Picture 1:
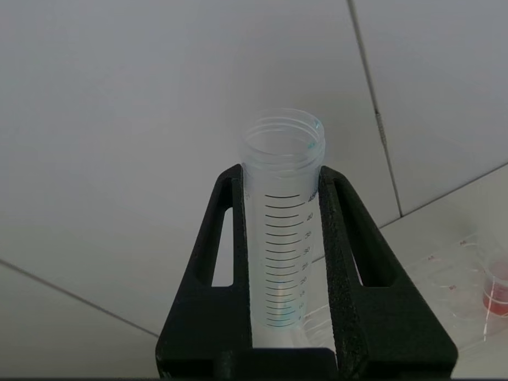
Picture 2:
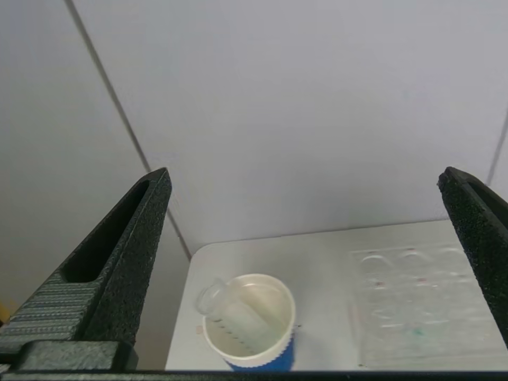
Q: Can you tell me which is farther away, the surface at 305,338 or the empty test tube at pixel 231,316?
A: The surface at 305,338 lies farther out.
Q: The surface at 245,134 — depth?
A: Estimated at 0.364 m.
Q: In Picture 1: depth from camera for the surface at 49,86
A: It's roughly 0.246 m from the lens.
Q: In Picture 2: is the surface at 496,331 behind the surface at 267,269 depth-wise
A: no
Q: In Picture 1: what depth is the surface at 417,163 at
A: Around 0.419 m.
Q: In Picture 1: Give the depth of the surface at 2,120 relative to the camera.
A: Around 0.253 m.
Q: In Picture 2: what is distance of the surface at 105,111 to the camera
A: That's 0.359 m.
